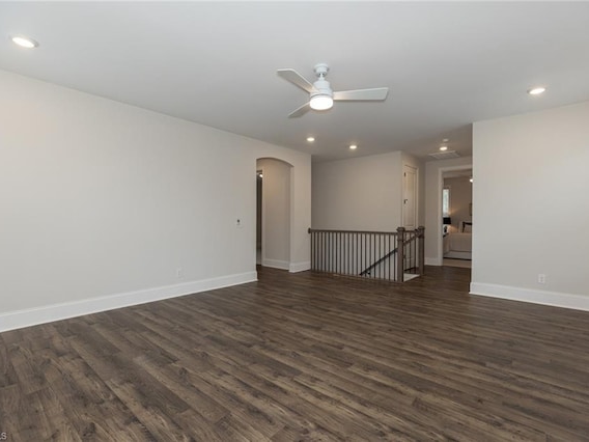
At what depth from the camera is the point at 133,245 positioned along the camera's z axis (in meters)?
4.16

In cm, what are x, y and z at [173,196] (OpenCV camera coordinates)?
(-186, -38, 458)

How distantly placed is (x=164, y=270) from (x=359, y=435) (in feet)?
12.1

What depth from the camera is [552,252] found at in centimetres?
419

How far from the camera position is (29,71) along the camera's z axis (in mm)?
3143

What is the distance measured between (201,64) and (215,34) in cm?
55

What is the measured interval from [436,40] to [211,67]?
82.2 inches

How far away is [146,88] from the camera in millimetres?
3510

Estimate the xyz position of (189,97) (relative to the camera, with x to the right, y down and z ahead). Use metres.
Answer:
(-1.32, -1.56, 3.74)

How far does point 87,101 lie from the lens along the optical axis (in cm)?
371

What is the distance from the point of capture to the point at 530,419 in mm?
1788

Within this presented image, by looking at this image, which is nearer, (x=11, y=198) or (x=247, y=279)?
(x=11, y=198)

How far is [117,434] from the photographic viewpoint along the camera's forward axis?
1.66m

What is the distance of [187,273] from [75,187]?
6.34 feet

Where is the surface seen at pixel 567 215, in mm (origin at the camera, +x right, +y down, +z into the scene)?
(3727, -80, 4076)

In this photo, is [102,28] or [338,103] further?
[338,103]

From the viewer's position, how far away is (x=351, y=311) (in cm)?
386

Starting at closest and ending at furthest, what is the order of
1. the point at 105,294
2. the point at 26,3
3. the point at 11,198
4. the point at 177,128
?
1. the point at 26,3
2. the point at 11,198
3. the point at 105,294
4. the point at 177,128

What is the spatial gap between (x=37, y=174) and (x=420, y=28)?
4.16 m

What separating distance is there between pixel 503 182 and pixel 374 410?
4174 mm

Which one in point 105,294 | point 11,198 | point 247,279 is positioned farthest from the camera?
point 247,279

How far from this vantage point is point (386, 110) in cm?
416

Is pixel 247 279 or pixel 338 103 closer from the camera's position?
pixel 338 103
